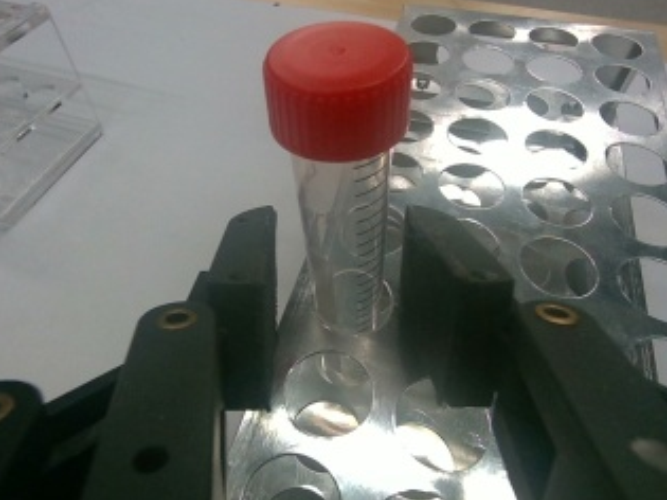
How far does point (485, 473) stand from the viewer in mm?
81

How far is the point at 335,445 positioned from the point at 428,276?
1.36 inches

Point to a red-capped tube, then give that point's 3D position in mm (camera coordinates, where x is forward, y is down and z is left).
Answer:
(339,92), at (59, -20, -1)

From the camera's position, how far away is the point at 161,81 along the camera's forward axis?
29.3cm

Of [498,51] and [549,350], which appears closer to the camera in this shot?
[549,350]

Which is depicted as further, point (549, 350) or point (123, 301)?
point (123, 301)

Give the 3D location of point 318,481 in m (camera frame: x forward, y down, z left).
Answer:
(0.078, 0.039, 0.003)

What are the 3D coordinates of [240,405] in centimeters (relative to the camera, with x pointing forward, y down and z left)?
(7.8, 2.7, 1.6)

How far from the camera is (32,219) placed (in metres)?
0.22

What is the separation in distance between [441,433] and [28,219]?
22.3 cm

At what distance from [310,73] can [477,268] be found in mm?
41

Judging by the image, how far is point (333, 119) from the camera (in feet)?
0.20

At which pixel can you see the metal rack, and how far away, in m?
[545,155], 0.144 m

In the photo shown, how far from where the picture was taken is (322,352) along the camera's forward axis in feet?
0.30

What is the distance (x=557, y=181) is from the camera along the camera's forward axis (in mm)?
137

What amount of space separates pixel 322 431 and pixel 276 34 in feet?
1.02

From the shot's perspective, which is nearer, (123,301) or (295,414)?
(295,414)

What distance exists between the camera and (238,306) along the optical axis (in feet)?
0.24

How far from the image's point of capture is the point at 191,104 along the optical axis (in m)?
0.28
